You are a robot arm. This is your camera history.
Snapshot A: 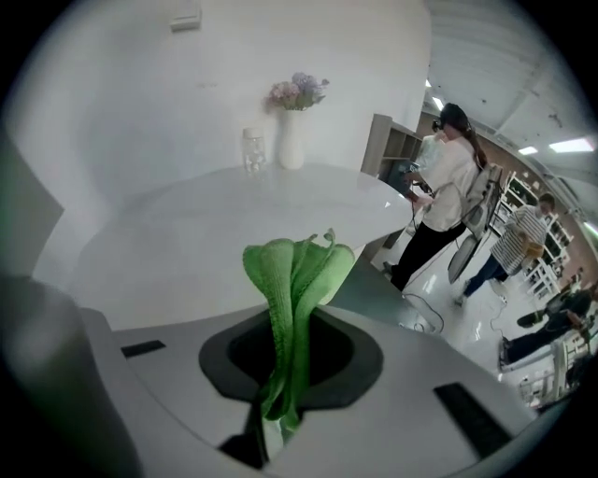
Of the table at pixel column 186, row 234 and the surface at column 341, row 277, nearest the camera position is the surface at column 341, row 277.
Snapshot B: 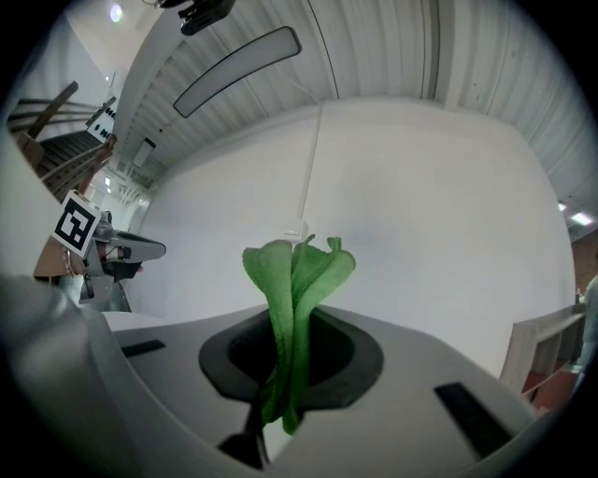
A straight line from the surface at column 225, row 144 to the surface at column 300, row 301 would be 1.734 m long.
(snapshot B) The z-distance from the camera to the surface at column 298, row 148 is 0.811 m.
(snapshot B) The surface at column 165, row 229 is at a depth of 1.158 m.
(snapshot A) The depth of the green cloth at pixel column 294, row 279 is 0.096 m.
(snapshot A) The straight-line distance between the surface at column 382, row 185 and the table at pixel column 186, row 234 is 0.617 m.
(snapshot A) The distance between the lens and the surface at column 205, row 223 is 0.278 m.
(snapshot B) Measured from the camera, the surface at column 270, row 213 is 0.693 m away.
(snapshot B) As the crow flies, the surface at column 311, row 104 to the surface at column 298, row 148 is 0.665 m.
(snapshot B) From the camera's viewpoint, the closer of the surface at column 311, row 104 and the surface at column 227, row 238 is the surface at column 227, row 238.
